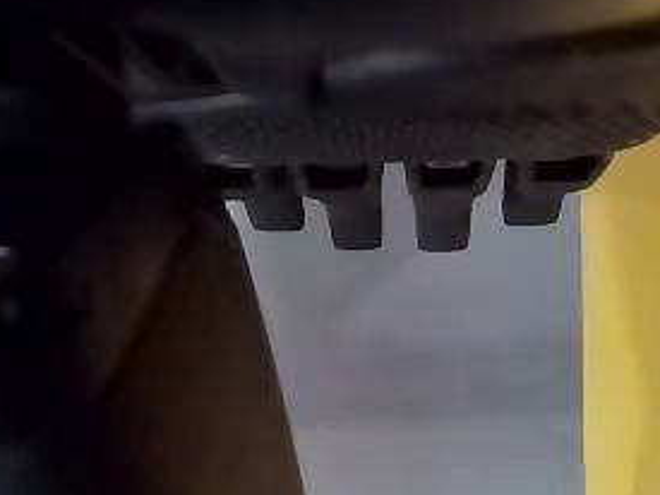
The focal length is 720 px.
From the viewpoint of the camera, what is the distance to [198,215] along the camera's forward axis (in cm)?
6.3

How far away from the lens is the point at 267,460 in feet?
0.234

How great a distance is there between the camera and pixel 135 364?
4.9cm

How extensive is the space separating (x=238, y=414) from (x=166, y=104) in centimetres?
2.7

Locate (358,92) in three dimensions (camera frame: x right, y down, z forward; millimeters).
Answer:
(2, -12, 59)

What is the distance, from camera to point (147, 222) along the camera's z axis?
5.4 centimetres

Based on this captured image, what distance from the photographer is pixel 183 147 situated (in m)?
0.064

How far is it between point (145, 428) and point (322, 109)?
0.030 m

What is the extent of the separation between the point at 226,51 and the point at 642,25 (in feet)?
0.099

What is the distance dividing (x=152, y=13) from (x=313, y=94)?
0.014 metres

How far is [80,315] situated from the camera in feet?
0.144

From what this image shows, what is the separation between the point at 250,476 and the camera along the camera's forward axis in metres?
0.065

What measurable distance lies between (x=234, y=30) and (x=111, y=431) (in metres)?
0.029

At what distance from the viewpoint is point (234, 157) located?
7.6 cm

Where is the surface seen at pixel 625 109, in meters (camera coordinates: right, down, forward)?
(0.028, -0.013, 0.069)

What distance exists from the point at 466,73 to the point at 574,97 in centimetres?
1.3

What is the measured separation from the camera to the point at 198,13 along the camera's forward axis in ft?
0.169

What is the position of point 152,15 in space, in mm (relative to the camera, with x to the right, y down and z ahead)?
(-12, -16, 51)
